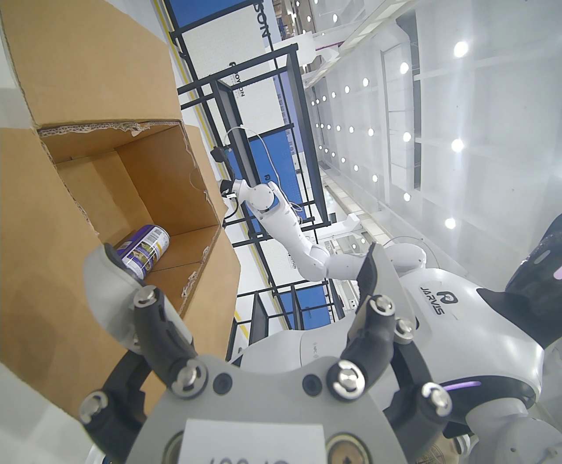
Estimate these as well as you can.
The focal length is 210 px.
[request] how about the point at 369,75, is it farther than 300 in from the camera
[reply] Nope.
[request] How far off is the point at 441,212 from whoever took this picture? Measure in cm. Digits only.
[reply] 441.0
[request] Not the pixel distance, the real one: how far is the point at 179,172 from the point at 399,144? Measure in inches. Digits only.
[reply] 228.7
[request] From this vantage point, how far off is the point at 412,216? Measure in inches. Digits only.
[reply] 203.3
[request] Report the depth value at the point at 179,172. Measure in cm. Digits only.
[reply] 43.9
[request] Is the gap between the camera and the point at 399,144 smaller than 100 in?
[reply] Nope.
